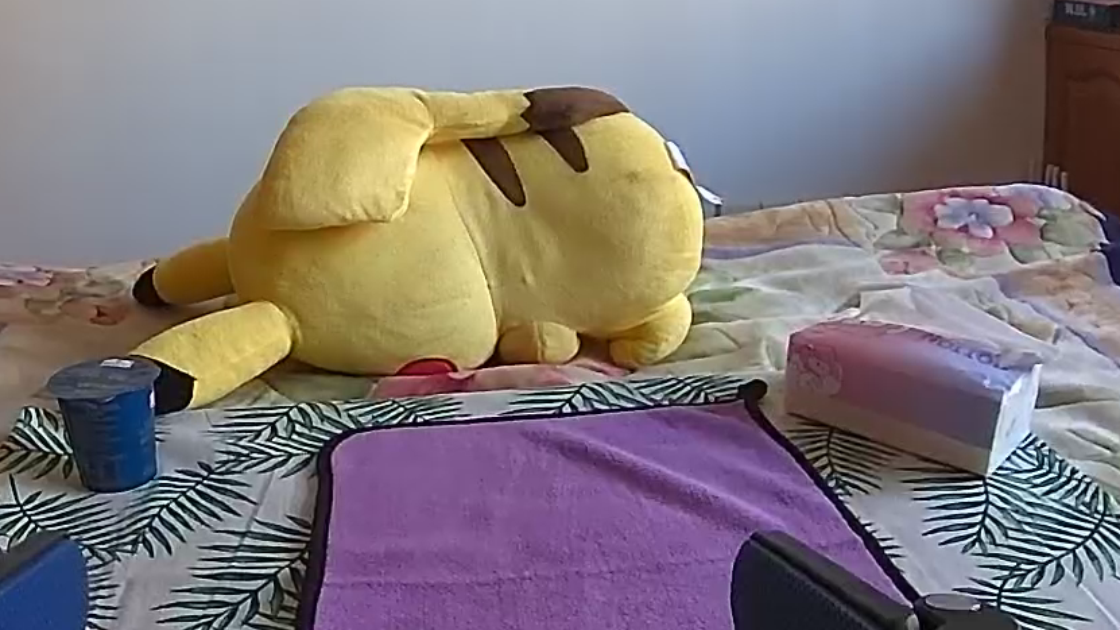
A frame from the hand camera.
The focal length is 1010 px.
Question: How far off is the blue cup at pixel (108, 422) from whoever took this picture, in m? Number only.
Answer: 0.55

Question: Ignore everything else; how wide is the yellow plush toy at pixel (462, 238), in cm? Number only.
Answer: 21

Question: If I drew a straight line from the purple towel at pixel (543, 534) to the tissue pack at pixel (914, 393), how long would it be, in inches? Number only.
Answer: 10

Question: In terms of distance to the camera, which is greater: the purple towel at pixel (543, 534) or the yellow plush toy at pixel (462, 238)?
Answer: yellow plush toy

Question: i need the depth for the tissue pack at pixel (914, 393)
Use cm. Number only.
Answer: 54

